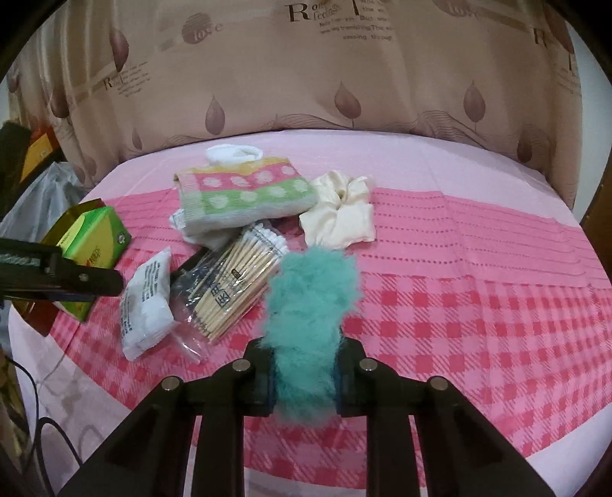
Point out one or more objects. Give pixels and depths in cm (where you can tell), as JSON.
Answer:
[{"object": "folded towel", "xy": [245, 195], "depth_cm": 18.0}, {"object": "tissue packet", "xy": [147, 302], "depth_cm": 14.8}, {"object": "table", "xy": [478, 306], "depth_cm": 15.0}, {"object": "fluffy scrunchie", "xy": [310, 317], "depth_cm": 10.3}, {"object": "satin scrunchie", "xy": [340, 217], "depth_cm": 19.2}, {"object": "tissue box", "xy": [95, 248]}]

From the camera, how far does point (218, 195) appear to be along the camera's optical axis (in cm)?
16.7

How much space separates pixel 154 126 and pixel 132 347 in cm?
56.8

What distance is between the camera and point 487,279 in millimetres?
165

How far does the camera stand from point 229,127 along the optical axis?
0.430 meters

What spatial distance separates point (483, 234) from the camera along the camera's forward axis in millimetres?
200

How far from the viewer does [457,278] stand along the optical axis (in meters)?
0.170

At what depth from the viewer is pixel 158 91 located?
369 millimetres

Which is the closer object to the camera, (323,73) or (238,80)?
(323,73)

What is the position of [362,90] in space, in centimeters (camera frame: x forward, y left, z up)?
(32.8, -10.0, 29.5)

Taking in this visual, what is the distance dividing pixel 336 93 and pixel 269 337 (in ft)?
1.389

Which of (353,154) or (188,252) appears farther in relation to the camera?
(353,154)

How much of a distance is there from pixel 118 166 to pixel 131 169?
14.9 centimetres

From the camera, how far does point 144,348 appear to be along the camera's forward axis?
13.7cm

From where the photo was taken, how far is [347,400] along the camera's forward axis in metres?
0.065

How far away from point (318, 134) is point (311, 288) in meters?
0.379

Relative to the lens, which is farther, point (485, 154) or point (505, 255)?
point (485, 154)

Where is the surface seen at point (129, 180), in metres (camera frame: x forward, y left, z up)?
(0.412, 0.407, 0.183)
